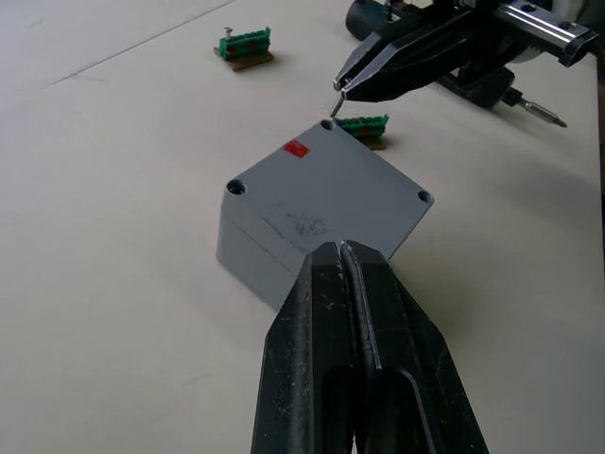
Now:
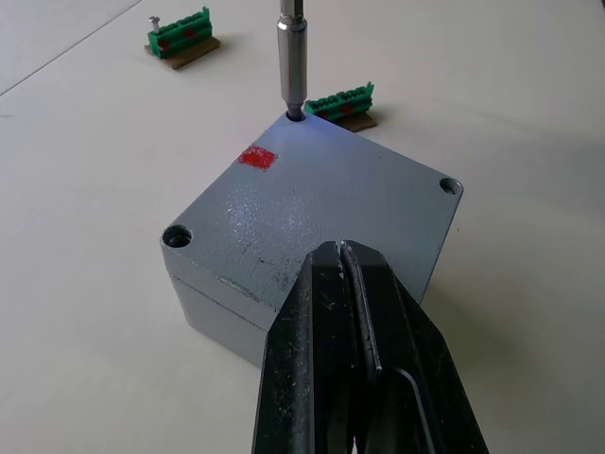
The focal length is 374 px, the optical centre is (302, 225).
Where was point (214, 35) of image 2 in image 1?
[269, 50]
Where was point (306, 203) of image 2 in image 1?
[323, 184]
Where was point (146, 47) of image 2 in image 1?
[215, 49]
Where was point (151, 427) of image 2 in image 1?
[182, 317]
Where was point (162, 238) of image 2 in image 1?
[226, 186]
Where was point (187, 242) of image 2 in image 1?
[241, 193]
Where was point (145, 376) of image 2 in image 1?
[182, 284]
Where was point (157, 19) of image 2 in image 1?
[230, 30]
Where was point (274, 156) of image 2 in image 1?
[308, 150]
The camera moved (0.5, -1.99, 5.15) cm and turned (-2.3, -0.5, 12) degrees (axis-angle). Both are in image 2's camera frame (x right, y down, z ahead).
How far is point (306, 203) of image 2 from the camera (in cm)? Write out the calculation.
Match in image 1: (323, 184)
Lens distortion: small
With the camera's turn undone = (323, 184) rotated by (2.3, 0.5, -12) degrees = (316, 165)
Shift in y = 165 - 203 = -38 px
Pixels from centre = 165 - 225 = -60 px
Depth = (focal length × move down - pixels from centre × move ahead) / shift = (374 × (-1.99) - (-60) × 5.15) / (-38) = (-744.26 - (-309)) / (-38) = -435.26 / (-38) = 11.5 cm
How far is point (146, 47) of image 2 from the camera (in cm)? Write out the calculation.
Match in image 1: (215, 49)
Lens distortion: small
With the camera's turn undone = (215, 49) rotated by (2.3, 0.5, -12) degrees = (180, 53)
Shift in x = 180 - 146 = 34 px
Pixels from centre = 180 - 302 = -122 px
Depth = (focal length × move right - pixels from centre × move ahead) / shift = (374 × 0.5 - (-122) × 5.15) / 34 = (187 - (-628.3)) / 34 = 815.3 / 34 = 24.0 cm
